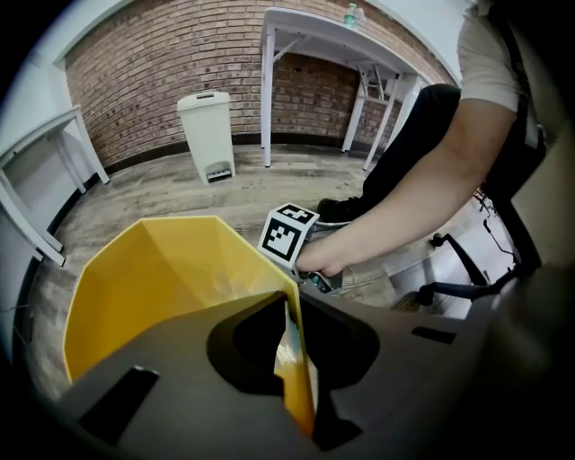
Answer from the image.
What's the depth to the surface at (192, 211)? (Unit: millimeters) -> about 494 mm
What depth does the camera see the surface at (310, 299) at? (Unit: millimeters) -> about 84 mm
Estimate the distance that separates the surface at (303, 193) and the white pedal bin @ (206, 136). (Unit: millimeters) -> about 497 mm
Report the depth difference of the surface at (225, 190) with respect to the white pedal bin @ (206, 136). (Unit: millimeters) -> about 150 mm
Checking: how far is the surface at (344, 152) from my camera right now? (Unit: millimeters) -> about 1118 mm
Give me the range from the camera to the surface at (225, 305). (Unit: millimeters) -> about 70 mm
